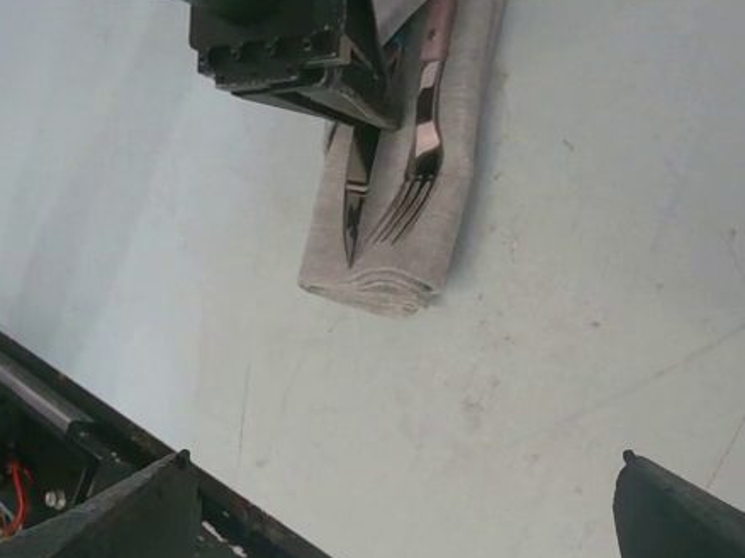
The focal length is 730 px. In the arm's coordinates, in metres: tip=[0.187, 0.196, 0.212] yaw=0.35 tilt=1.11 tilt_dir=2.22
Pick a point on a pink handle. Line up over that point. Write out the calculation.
Pink handle: pixel (438, 34)
Spot straight below the gripper: (634, 478)
Offset right in the picture ~ -0.082 m
Offset up in the picture ~ 0.222 m
Picture right, in the arm's axes = (cos(yaw), sin(yaw)) = (cos(0.35), sin(0.35)) = (0.939, 0.343)
Picture up, in the arm's axes = (-sin(yaw), cos(yaw)) = (-0.343, 0.939)
Move = offset right * picture right + offset up * picture up = -0.082 * (0.939, 0.343) + 0.222 * (-0.343, 0.939) = (-0.153, 0.180) m
Goal = tip + move = (0.187, 0.196) + (-0.153, 0.180) = (0.034, 0.376) m
Distance to move = sqrt((-0.153)**2 + 0.180**2) = 0.236 m
Lined up already (within 0.02 m)? 0.236 >= 0.02, so no
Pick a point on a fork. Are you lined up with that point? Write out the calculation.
Fork: pixel (428, 150)
Spot straight below the gripper: (634, 478)
Offset right in the picture ~ -0.092 m
Offset up in the picture ~ 0.166 m
Picture right, in the arm's axes = (cos(yaw), sin(yaw)) = (cos(0.35), sin(0.35)) = (0.939, 0.343)
Picture up, in the arm's axes = (-sin(yaw), cos(yaw)) = (-0.343, 0.939)
Move = offset right * picture right + offset up * picture up = -0.092 * (0.939, 0.343) + 0.166 * (-0.343, 0.939) = (-0.143, 0.124) m
Goal = tip + move = (0.187, 0.196) + (-0.143, 0.124) = (0.044, 0.320) m
Distance to move = sqrt((-0.143)**2 + 0.124**2) = 0.189 m
Lined up (within 0.02 m)? 0.189 >= 0.02, so no
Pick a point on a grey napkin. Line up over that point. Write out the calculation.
Grey napkin: pixel (392, 280)
Spot straight below the gripper: (634, 478)
Offset right in the picture ~ -0.105 m
Offset up in the picture ~ 0.096 m
Picture right, in the arm's axes = (cos(yaw), sin(yaw)) = (cos(0.35), sin(0.35)) = (0.939, 0.343)
Picture up, in the arm's axes = (-sin(yaw), cos(yaw)) = (-0.343, 0.939)
Move = offset right * picture right + offset up * picture up = -0.105 * (0.939, 0.343) + 0.096 * (-0.343, 0.939) = (-0.132, 0.054) m
Goal = tip + move = (0.187, 0.196) + (-0.132, 0.054) = (0.055, 0.250) m
Distance to move = sqrt((-0.132)**2 + 0.054**2) = 0.143 m
Lined up already (within 0.02 m)? 0.143 >= 0.02, so no
